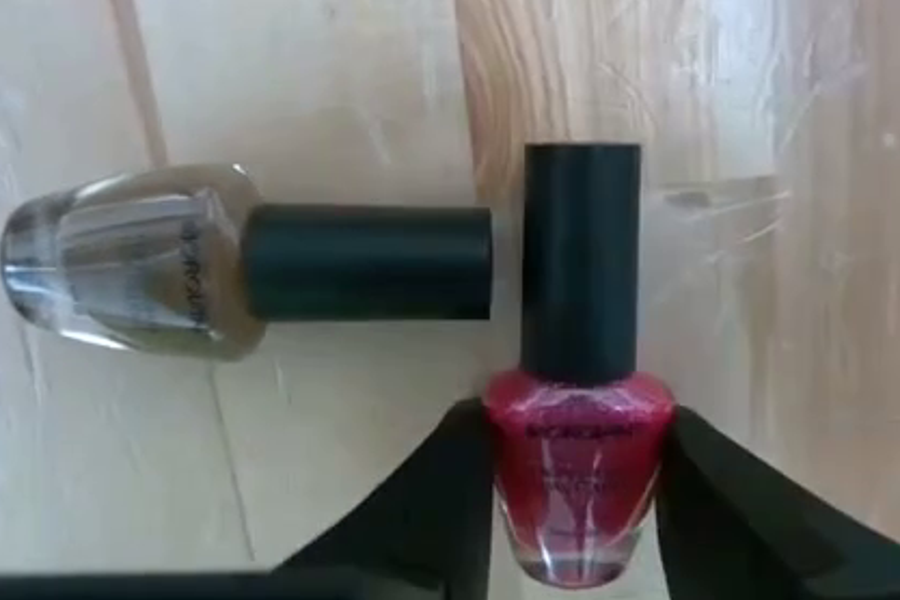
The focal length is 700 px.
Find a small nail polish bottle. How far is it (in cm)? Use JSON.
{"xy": [154, 264], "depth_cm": 8.5}
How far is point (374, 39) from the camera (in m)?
0.087
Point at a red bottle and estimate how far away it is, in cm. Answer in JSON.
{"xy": [581, 411], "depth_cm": 8.8}
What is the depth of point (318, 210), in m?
0.087
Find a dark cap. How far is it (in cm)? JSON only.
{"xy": [581, 173], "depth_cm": 8.5}
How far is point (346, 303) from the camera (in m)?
0.087
